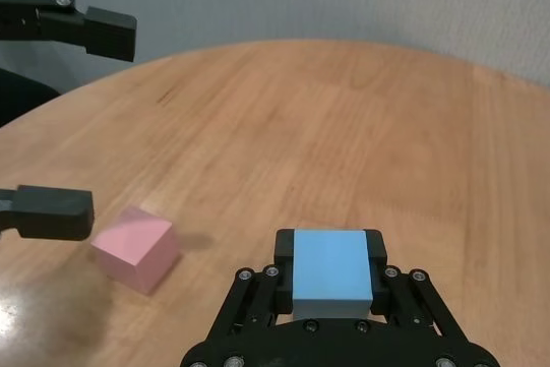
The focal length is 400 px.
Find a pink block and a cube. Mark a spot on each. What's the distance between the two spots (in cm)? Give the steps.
Pink block: at (135, 249), depth ≈ 20.7 cm
Cube: at (332, 282), depth ≈ 13.9 cm
Difference across the image ≈ 9.7 cm
Depth difference = 20.7 − 13.9 = 6.8 cm
Distance = √(difference across the image² + depth difference²) = √(9.7² + 6.8²) = 11.8 cm
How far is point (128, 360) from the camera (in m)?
0.194
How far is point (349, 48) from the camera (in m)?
0.458
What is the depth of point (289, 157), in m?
0.312
